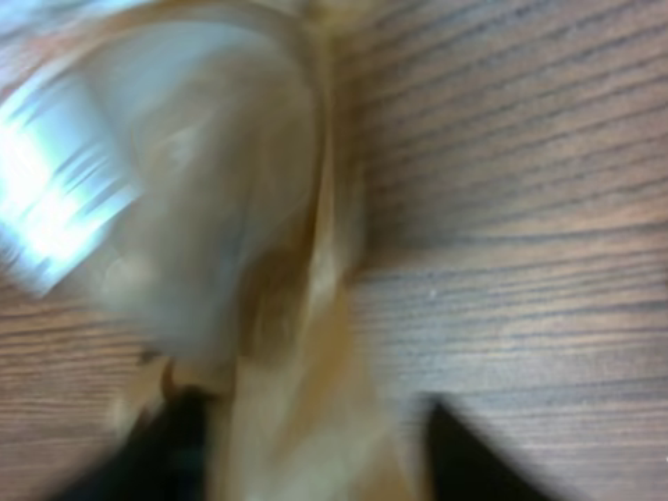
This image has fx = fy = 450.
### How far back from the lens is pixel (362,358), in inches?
7.3 in

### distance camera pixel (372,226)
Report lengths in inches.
6.4 in

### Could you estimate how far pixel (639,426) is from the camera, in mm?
187 mm

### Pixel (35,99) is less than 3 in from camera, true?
no

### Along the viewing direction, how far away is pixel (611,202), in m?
0.150 m

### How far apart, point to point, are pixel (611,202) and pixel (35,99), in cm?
19.8 cm

